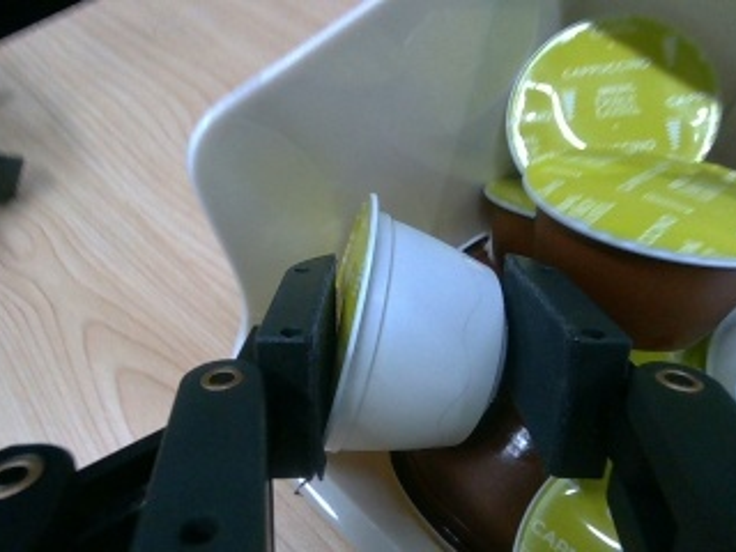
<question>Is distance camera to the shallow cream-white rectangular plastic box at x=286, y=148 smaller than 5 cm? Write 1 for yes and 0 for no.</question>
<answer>0</answer>
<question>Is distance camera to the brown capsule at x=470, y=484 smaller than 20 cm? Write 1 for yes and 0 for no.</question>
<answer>1</answer>
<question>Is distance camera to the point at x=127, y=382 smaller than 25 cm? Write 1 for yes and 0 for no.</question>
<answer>1</answer>
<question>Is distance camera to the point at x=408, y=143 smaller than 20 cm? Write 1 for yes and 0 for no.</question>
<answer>1</answer>
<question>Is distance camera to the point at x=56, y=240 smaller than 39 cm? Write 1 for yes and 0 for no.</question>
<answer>1</answer>
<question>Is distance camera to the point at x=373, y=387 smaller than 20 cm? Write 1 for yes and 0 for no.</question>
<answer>1</answer>
